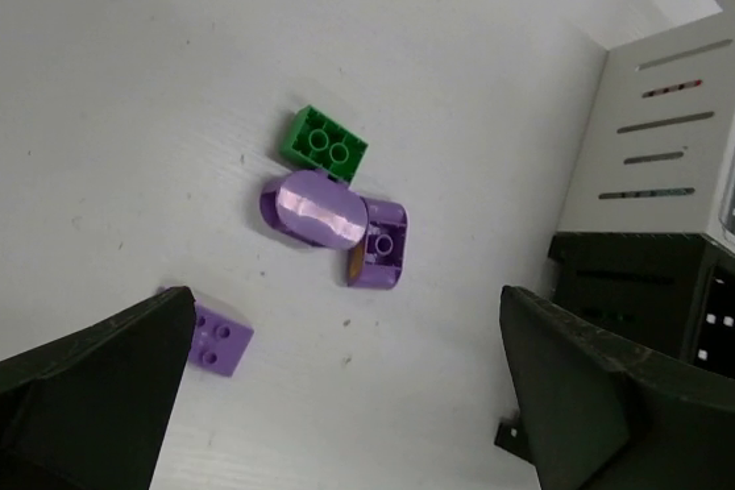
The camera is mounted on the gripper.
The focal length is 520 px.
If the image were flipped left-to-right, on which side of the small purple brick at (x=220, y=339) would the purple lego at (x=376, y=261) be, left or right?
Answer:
left
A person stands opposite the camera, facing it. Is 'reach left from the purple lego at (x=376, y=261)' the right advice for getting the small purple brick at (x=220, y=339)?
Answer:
no
